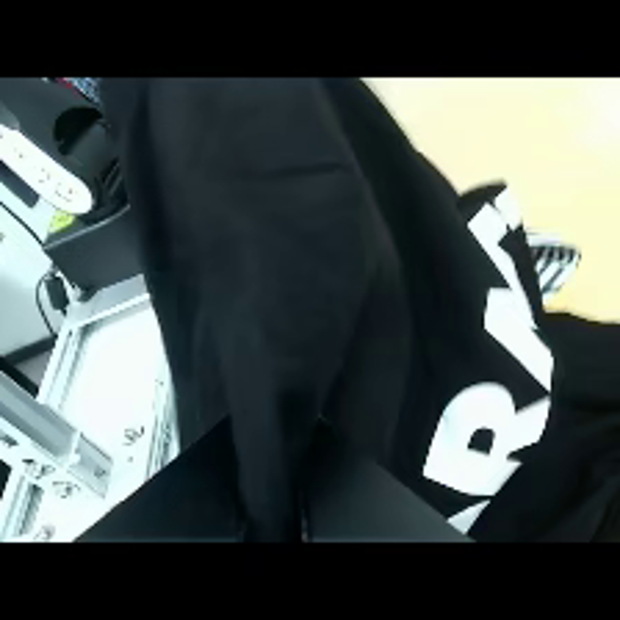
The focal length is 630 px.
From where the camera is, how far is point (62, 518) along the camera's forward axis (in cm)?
51.2

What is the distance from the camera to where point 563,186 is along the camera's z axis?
48.2 cm

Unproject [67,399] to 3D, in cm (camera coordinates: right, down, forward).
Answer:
(-20.5, 5.7, 64.7)

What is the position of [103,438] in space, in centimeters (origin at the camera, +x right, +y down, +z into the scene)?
(-14.8, 8.5, 56.8)

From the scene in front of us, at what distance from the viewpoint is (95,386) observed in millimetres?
637

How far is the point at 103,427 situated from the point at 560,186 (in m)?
0.433

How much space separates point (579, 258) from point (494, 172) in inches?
4.98

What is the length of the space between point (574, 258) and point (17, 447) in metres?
0.418

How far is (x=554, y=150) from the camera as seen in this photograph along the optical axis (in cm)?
50.9

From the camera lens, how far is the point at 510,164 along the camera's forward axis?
1.729ft

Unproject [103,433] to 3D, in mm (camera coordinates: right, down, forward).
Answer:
(-149, 81, 575)

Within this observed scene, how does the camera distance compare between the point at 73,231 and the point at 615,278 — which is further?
the point at 73,231

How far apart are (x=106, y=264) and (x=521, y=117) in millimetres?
452

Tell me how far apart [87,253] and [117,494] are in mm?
314

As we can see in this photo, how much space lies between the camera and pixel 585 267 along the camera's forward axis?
431mm

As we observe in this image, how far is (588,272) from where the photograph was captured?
0.427m

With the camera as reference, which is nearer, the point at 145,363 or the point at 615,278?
the point at 615,278

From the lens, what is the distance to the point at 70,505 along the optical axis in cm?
51.5

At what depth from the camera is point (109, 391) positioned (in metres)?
0.618

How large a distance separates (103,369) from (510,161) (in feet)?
1.405
